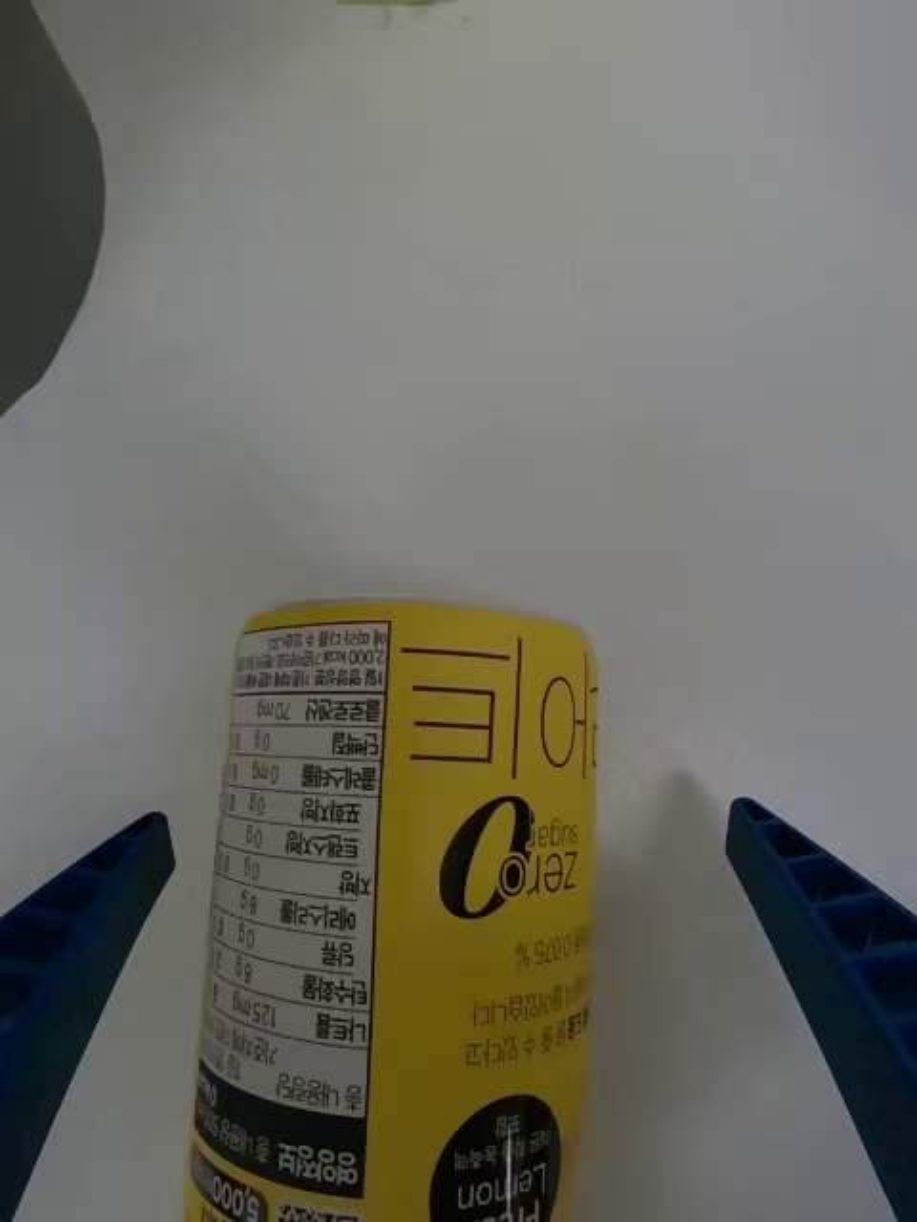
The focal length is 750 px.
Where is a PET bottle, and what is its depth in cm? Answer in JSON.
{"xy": [409, 860], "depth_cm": 10.2}
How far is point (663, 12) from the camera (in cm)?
19.5
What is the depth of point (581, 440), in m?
0.171
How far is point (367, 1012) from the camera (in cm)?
9.8
